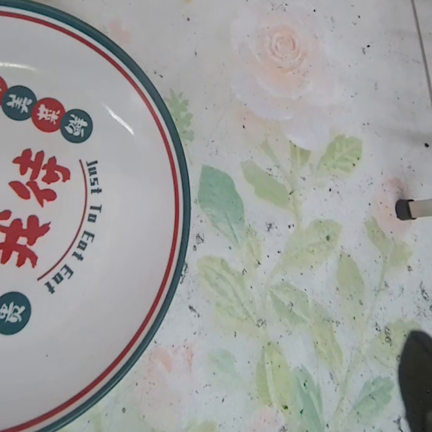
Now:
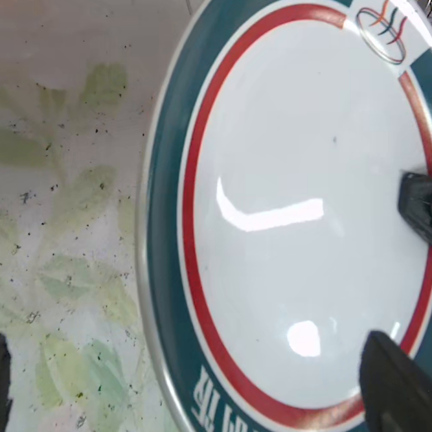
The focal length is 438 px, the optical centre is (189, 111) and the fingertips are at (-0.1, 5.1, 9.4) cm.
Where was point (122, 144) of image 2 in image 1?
[350, 207]
